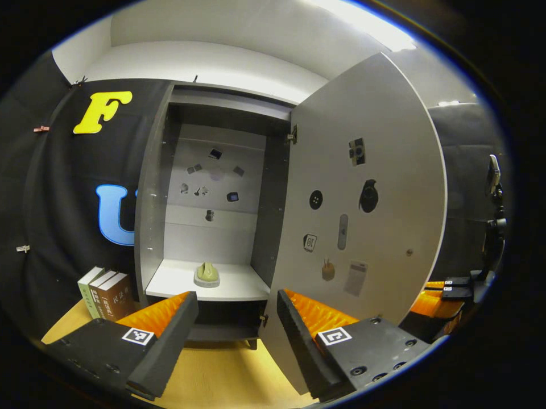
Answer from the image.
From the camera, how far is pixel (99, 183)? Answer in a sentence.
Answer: As far as I can tell, pixel (99, 183) is 54.3cm from the camera.
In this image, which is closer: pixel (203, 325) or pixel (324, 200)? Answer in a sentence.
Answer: In the comparison between pixel (203, 325) and pixel (324, 200), the closer to the camera is pixel (324, 200).
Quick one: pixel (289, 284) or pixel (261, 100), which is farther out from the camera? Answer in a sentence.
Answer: Given pixel (261, 100) and pixel (289, 284), the farther one from the lens is pixel (261, 100).
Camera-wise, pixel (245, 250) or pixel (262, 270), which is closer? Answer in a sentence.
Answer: Of pixel (245, 250) and pixel (262, 270), the one in front from the camera's view is pixel (262, 270).
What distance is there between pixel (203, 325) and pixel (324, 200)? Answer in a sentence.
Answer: The direct distance between pixel (203, 325) and pixel (324, 200) works out to 56.3cm.
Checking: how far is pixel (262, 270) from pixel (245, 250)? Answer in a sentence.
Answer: In the real scene, pixel (262, 270) and pixel (245, 250) are separated by 17.2cm, point to point.
